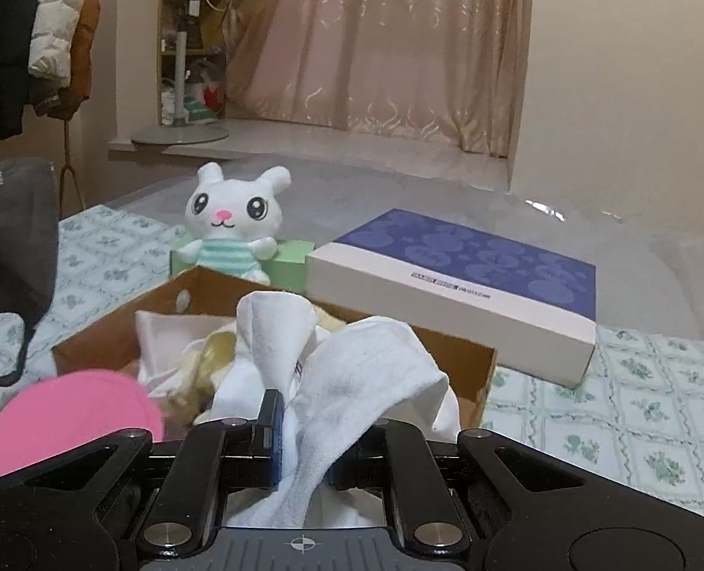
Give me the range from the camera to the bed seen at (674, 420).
16.0 in, roughly.

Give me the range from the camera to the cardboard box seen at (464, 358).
16.6 in, roughly.

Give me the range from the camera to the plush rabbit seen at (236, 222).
21.1 in, roughly.

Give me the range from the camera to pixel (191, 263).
21.7 in, roughly.

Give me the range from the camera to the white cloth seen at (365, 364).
4.9 in, roughly.

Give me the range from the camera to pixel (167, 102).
70.6 in, roughly.

